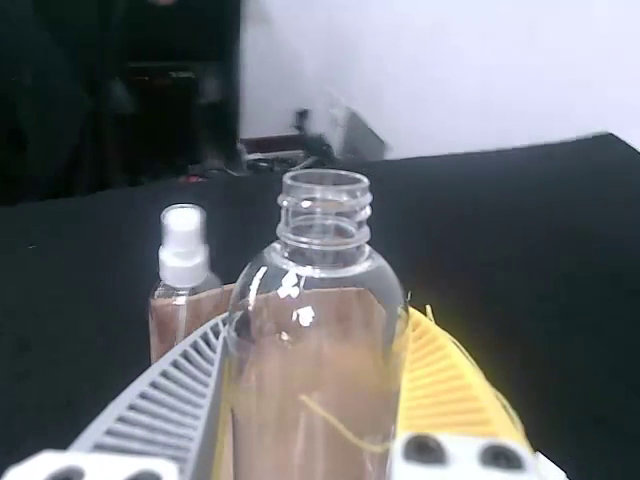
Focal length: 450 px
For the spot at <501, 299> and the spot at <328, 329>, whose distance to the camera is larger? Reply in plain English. That would be the spot at <501, 299>.
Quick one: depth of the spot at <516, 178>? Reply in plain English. I'd say 55.9 cm.
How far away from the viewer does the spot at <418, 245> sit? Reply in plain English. Looks like 45.1 cm.
